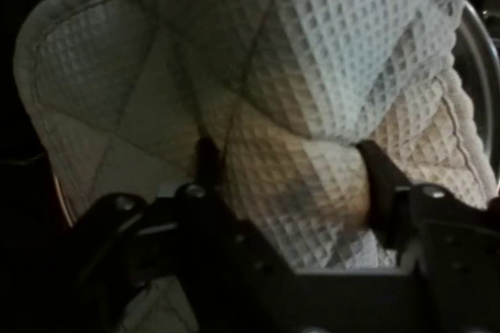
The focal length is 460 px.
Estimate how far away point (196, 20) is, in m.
0.139
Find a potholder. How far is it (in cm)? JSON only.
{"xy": [283, 31], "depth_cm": 12.6}
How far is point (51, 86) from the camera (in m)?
0.164
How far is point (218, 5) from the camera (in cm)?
13.2
